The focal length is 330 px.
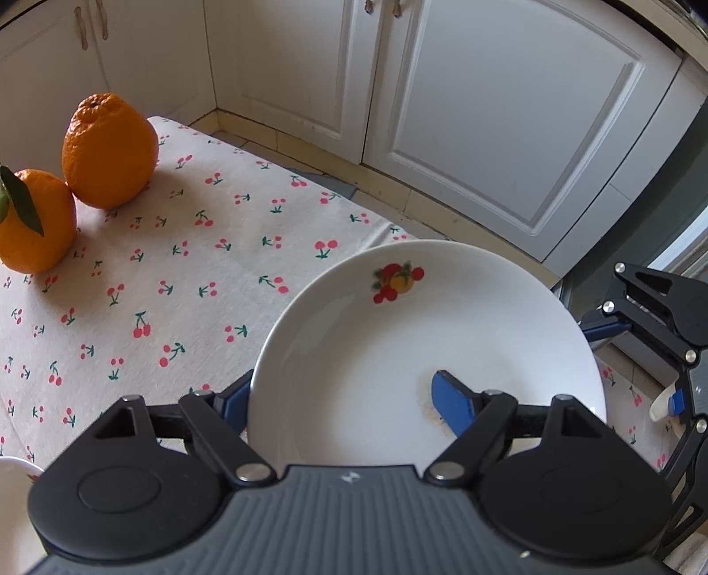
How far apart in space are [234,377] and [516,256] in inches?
34.19

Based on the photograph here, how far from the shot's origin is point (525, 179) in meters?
0.656

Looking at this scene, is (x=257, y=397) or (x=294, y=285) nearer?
(x=257, y=397)

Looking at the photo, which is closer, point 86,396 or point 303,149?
point 86,396

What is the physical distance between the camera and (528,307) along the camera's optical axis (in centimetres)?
16.6

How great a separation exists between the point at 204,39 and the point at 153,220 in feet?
3.365

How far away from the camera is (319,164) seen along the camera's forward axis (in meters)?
1.009

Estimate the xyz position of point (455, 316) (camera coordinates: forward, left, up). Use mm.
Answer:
(176, -58, -10)

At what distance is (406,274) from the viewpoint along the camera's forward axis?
0.564ft

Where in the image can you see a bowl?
[13, 469]

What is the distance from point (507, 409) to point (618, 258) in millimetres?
809

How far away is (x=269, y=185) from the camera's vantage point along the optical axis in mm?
230

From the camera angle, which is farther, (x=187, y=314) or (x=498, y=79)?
(x=498, y=79)

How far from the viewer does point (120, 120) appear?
0.163 meters

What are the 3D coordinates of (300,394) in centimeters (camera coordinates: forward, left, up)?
(14.3, 2.3, -4.4)

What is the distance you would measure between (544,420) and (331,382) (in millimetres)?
98

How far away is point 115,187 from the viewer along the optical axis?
188 mm

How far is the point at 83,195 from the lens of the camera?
0.175 meters
